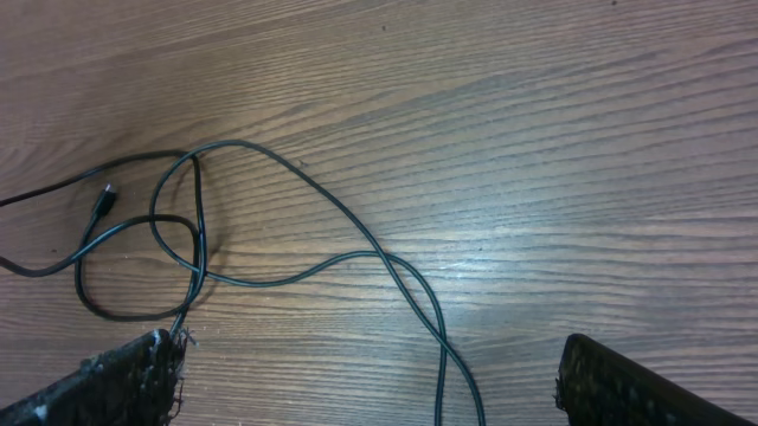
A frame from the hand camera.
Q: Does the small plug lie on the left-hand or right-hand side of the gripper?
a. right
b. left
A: b
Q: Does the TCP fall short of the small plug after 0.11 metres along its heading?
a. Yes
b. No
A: a
